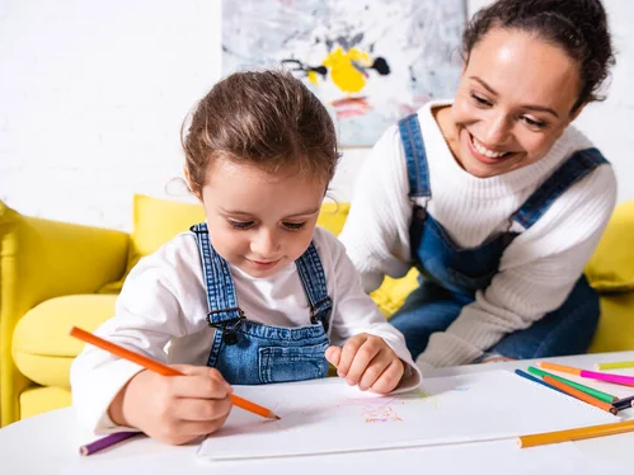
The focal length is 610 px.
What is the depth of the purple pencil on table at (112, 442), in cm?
46.1
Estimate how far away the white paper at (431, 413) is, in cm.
52.5
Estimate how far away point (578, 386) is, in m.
0.60
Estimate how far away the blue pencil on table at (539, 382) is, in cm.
65.7
